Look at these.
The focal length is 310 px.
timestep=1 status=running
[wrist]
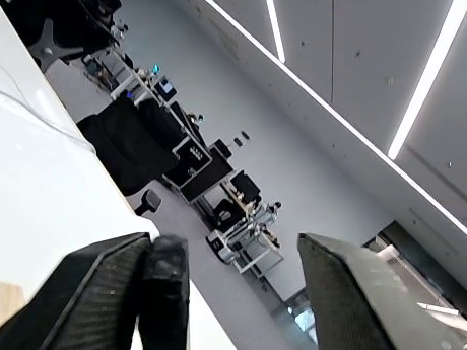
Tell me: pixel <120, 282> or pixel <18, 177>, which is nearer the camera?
pixel <120, 282>
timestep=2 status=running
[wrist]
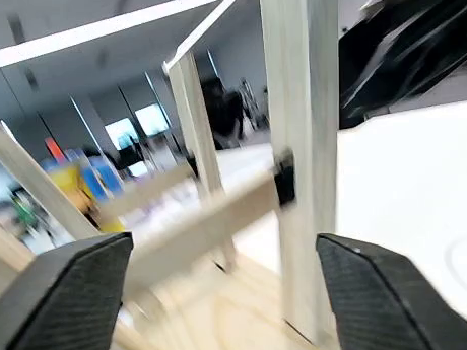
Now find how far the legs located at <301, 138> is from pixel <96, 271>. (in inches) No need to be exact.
5
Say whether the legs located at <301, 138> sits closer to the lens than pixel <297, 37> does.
no
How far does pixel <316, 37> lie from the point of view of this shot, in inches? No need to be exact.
5
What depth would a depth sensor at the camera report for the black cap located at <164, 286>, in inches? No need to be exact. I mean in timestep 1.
3
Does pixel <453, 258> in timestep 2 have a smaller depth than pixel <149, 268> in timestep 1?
no
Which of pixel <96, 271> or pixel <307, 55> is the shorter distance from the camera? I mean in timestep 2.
pixel <96, 271>
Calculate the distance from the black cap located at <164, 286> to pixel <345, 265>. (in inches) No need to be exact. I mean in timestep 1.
2
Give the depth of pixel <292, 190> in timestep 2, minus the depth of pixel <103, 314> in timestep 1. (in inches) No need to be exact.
4
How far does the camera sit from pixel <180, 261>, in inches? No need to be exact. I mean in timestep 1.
3
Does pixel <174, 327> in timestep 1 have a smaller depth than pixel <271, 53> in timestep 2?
yes
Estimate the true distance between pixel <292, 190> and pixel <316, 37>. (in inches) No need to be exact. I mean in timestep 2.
3
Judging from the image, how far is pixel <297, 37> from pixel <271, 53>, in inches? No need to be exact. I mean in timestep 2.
1
